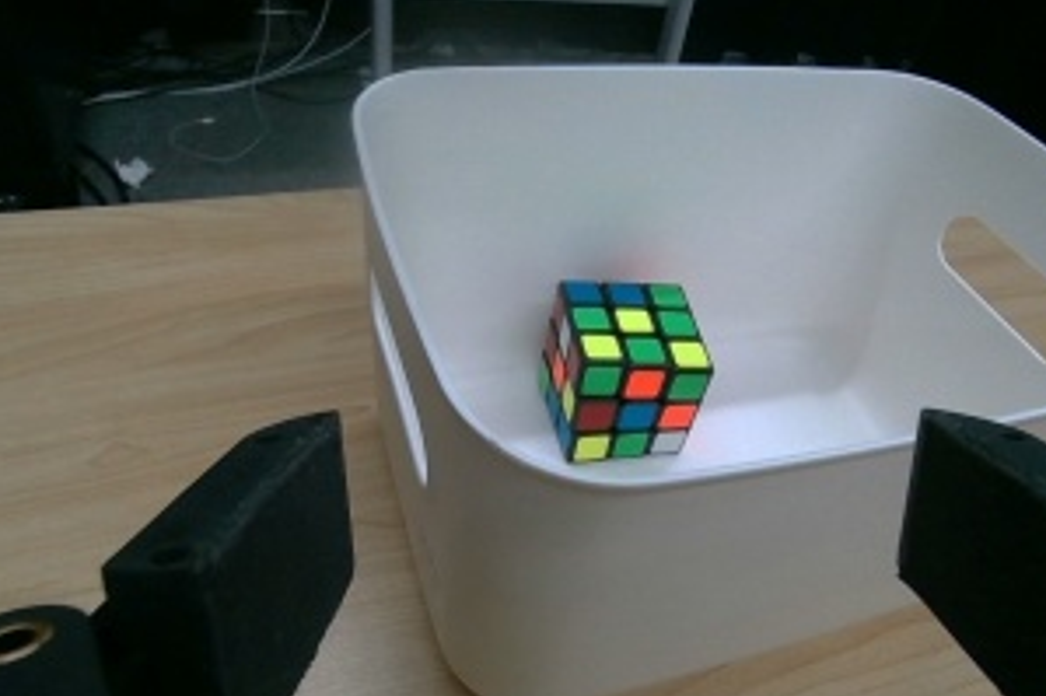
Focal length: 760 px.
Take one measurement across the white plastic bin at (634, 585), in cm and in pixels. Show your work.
Actual size ≈ 21.5 cm
Opposite edges: (790, 71), (852, 620)
Size in the image = √((852 − 790)² + (620 − 71)²) = 552 px
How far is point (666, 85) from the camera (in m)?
0.288
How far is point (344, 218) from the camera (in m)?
0.440
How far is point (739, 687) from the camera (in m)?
0.284
